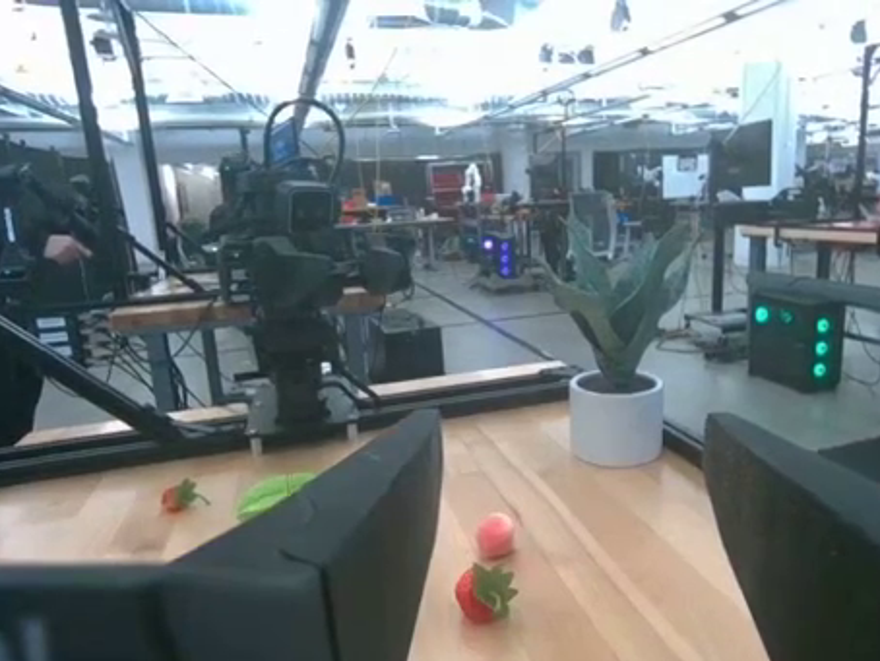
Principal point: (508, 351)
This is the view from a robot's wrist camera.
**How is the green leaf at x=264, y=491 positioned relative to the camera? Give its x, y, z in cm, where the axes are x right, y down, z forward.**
-20.4, 12.3, 53.2

